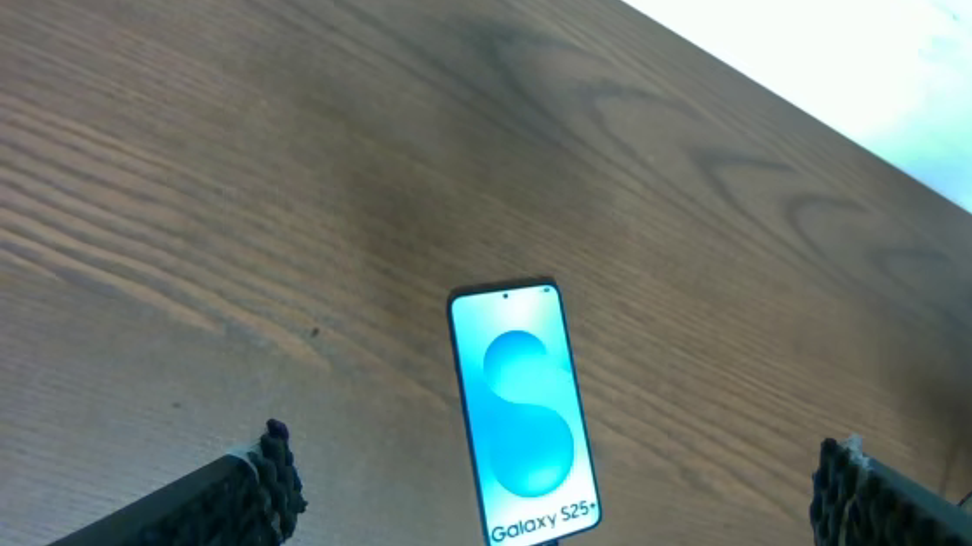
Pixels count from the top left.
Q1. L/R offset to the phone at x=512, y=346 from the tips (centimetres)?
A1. Left: 3 cm

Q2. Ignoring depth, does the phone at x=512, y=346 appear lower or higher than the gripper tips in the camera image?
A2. Higher

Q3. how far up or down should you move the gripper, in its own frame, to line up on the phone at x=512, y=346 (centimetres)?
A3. Down: 12 cm

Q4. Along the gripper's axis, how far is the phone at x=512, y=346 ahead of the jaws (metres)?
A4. 0.23 m

